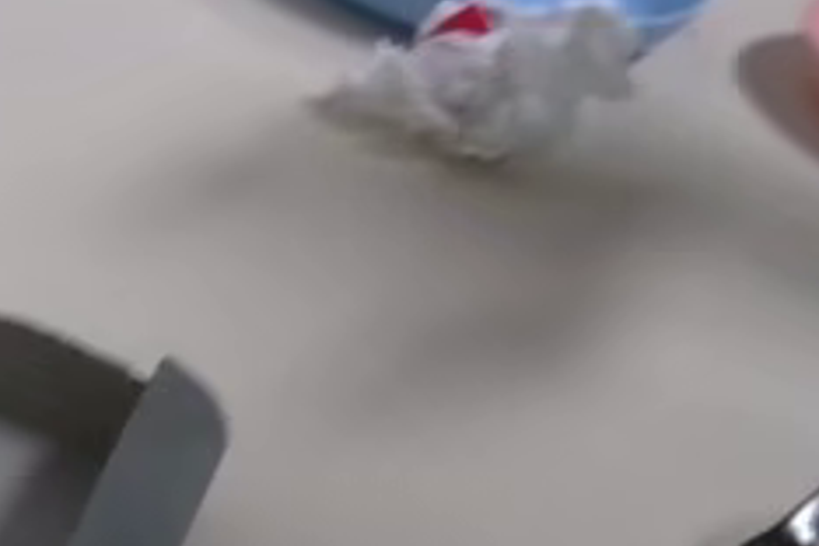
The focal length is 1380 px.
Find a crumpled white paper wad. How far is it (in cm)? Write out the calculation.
Location: (495, 71)
Opposite edges: (355, 77), (628, 84)
Span in pixels = √((628 - 355)² + (84 - 77)²) = 273 px
Physical span ≈ 8.5 cm
Depth = focal length × physical span / span in pixels = 1380 × 8.5 / 273 = 43.0 cm
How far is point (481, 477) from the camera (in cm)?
30.2
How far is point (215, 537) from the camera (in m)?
0.27
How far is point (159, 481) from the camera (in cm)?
24.0
